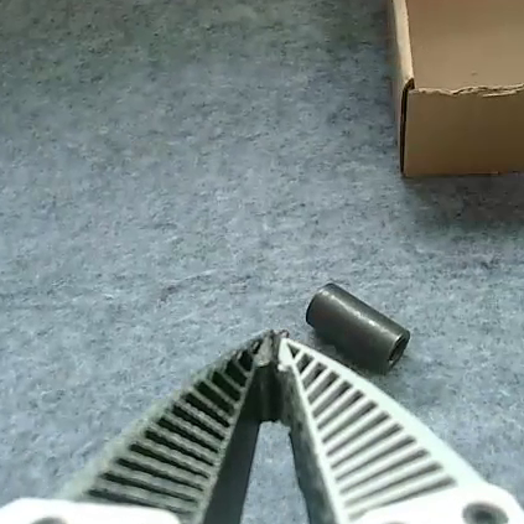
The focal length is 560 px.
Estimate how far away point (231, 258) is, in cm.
23.4
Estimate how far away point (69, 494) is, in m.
0.082
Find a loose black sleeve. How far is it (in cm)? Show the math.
Pixel: (358, 328)
Opposite edges: (310, 302), (399, 359)
Apparent span = √((399 - 310)² + (359 - 302)²) = 106 px
Physical span ≈ 3.7 cm
Distance = focal length · physical span / apparent span = 560 · 3.7 / 106 = 19.5 cm
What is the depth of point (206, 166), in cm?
26.5
